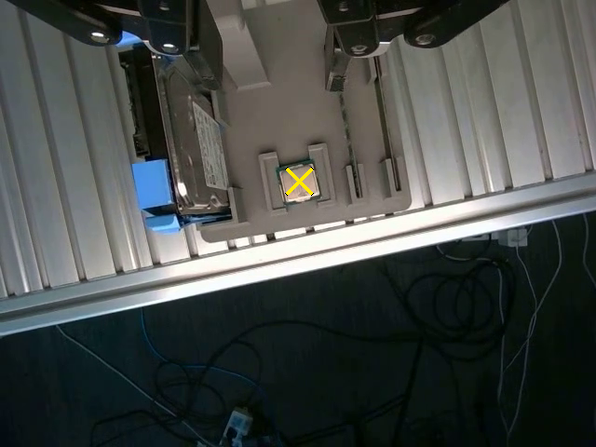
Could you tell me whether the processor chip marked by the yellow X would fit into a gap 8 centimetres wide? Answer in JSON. {"value": true}
